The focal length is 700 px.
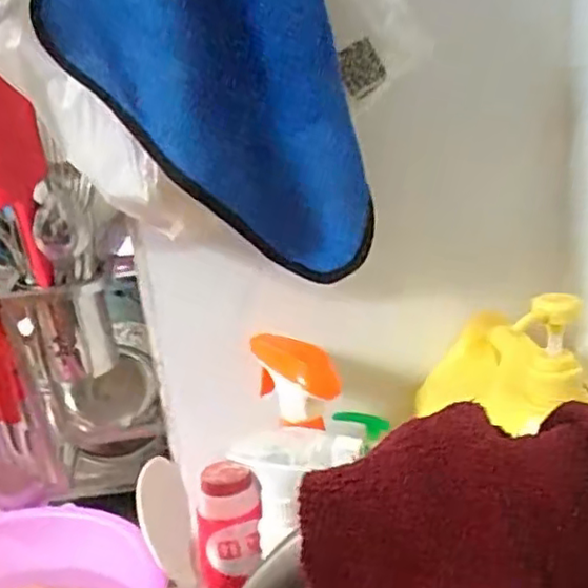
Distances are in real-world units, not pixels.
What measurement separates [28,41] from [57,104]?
3.7 cm

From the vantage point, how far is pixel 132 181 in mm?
447

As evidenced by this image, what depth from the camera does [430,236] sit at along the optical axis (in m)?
0.71

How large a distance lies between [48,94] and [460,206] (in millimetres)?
376

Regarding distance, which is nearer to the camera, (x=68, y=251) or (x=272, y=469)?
(x=272, y=469)

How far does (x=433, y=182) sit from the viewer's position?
639mm

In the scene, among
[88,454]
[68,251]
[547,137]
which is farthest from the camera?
[88,454]

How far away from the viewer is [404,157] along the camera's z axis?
0.62 m

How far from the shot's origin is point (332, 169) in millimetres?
457

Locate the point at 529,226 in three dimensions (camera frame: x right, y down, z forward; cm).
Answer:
(21.9, -6.2, 64.4)

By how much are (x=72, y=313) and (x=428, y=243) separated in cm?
35.5

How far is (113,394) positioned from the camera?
85.8cm

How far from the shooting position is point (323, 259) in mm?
482

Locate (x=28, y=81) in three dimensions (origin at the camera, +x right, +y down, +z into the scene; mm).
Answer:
(-160, -128, 446)

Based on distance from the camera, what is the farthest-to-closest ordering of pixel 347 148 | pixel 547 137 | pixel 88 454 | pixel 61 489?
pixel 88 454 → pixel 61 489 → pixel 547 137 → pixel 347 148

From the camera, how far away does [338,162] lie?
1.463ft

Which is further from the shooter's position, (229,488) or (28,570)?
(28,570)

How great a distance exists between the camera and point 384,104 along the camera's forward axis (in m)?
0.55

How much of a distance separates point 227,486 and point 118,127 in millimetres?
297

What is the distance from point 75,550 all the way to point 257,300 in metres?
0.29

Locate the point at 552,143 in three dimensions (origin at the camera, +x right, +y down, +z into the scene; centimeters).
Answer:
(19.7, -11.4, 53.1)

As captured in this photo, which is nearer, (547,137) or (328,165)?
(328,165)

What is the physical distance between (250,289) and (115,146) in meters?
0.20
